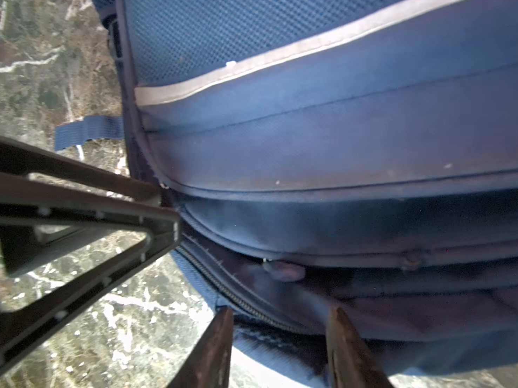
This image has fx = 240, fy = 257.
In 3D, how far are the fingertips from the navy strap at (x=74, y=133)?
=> 28.7 cm
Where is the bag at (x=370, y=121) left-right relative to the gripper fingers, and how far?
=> right 3.5 cm
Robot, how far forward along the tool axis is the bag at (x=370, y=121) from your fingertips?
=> 2.3 cm
